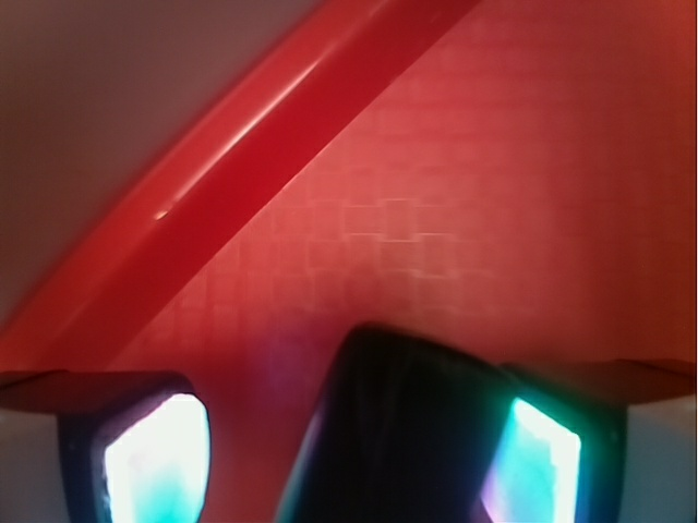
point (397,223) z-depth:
9.9 cm
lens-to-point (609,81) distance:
9.6 cm
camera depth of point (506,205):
9.7 cm
